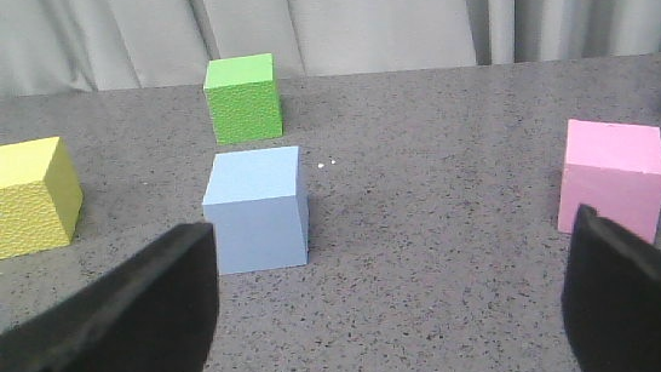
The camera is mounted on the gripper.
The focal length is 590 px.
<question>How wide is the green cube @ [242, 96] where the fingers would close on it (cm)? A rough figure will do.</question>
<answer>6</answer>
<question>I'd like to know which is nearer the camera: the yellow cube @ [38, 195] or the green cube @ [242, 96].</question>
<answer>yellow cube</answer>
